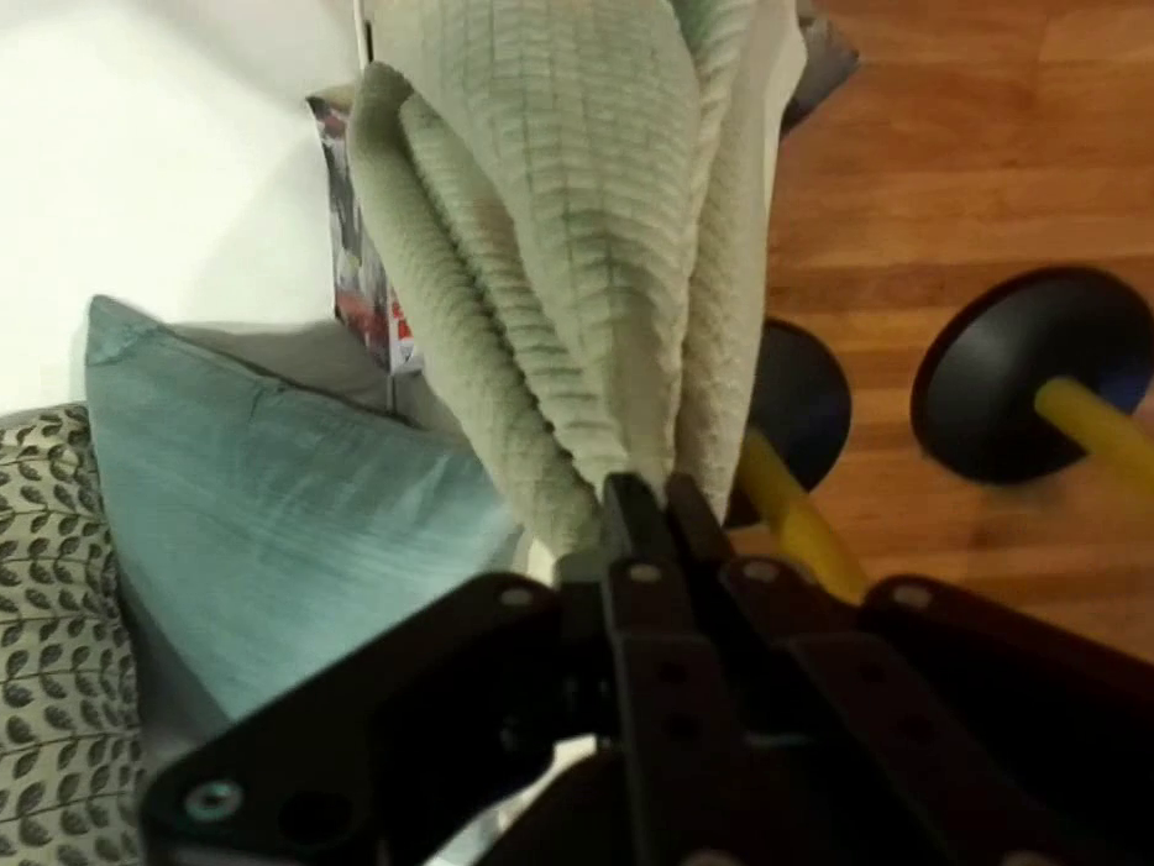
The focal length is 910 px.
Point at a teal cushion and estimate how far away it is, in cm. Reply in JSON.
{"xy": [305, 517], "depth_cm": 57.1}
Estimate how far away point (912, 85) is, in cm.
109.9
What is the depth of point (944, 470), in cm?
141.3
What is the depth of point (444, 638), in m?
0.11
